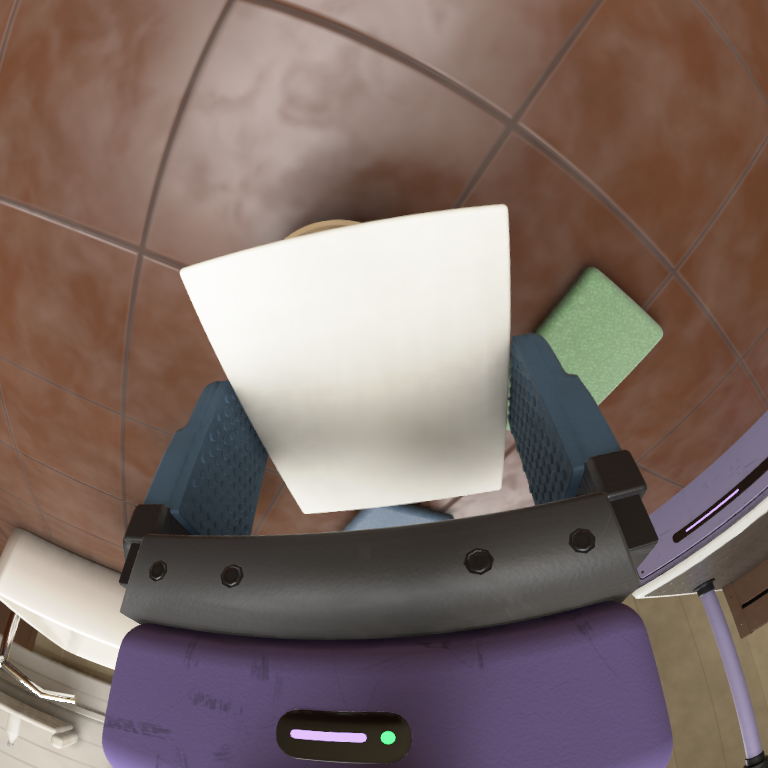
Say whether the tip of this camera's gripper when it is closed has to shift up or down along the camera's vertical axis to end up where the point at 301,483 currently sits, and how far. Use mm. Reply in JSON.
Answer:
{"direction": "down", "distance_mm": 35}

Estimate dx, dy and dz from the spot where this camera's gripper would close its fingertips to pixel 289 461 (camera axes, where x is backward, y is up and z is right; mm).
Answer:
(-15, -24, -33)

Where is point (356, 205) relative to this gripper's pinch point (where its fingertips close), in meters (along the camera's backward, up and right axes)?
(-0.054, 0.096, -0.011)

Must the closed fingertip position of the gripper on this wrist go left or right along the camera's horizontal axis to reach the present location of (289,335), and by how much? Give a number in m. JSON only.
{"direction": "left", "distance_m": 0.024}

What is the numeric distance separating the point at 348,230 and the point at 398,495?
0.364 feet

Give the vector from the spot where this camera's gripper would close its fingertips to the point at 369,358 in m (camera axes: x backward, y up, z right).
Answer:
(0.014, 0.014, -0.001)

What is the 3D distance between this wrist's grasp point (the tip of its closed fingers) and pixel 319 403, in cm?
1.9

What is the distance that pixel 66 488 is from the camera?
345mm

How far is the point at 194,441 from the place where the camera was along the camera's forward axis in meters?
0.10

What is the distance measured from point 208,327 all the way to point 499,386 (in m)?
0.09

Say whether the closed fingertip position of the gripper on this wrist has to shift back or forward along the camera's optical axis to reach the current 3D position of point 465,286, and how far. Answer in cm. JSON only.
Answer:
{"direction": "back", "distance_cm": 2.9}

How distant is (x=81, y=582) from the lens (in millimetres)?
440

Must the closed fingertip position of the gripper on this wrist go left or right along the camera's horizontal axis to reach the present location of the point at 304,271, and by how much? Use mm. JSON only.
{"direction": "left", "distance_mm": 18}

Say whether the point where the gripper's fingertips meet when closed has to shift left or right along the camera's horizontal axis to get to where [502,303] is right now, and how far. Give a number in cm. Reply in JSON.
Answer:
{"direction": "right", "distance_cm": 3.6}

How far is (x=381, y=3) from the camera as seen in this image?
119mm

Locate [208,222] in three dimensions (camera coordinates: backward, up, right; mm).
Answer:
(-185, 87, -94)

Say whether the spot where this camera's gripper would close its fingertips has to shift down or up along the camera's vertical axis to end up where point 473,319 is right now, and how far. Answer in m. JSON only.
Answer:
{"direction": "up", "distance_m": 0.024}

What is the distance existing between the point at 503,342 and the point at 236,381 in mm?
84

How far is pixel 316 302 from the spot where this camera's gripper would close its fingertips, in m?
0.04

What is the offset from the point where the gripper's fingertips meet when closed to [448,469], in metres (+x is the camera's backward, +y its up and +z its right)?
(-0.020, -0.028, 0.028)
